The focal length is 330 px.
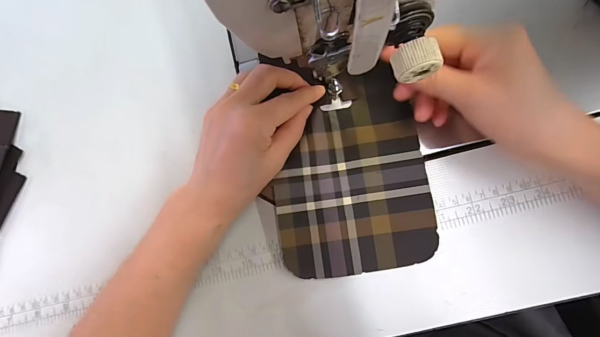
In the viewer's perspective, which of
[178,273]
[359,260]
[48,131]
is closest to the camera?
[178,273]

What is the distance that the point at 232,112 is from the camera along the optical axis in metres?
0.21

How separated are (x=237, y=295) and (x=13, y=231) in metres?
0.21

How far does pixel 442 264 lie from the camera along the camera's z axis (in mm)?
242

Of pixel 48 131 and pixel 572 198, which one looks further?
pixel 48 131

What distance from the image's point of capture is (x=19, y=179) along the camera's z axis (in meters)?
0.29

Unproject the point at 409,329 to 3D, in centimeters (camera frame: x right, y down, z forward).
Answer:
(8.0, 11.7, 23.8)

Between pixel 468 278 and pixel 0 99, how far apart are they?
429 millimetres

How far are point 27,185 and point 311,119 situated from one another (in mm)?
255

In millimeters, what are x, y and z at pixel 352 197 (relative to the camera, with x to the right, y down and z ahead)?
(41, 23, 256)

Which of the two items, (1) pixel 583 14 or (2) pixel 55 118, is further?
(2) pixel 55 118

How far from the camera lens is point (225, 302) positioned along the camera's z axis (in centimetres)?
25.7

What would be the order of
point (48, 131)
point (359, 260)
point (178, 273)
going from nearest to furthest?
1. point (178, 273)
2. point (359, 260)
3. point (48, 131)

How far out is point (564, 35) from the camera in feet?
0.87

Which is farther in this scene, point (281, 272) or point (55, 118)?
point (55, 118)

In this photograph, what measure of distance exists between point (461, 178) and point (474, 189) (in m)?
0.01

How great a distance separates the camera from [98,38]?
31.2 centimetres

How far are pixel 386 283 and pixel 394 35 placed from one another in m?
0.18

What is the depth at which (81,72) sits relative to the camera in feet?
1.00

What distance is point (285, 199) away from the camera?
9.84 inches

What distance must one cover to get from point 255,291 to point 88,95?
0.23m

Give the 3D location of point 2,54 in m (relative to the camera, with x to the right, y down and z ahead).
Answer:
(-0.285, -0.110, 0.316)

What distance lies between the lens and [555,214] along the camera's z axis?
0.24 meters
